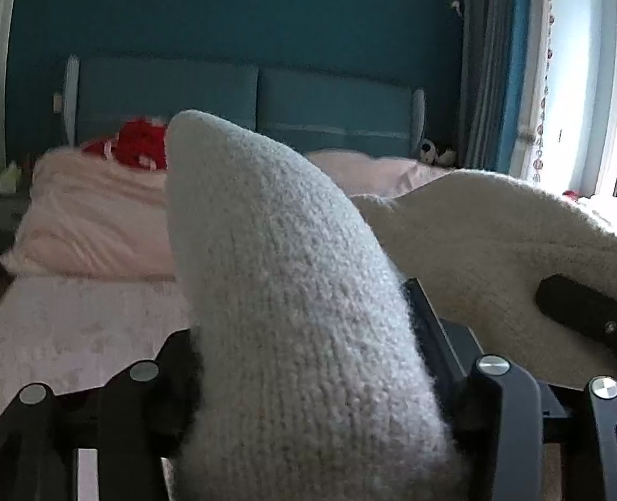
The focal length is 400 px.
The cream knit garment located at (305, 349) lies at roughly 0.08 m from the camera.
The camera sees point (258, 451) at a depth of 0.07 m.
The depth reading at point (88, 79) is 1.53 m.
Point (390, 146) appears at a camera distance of 2.16 m.
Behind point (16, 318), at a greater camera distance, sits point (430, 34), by 1.46 m.
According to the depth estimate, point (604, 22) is 1.86 m from the camera.
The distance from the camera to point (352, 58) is 2.05 m.
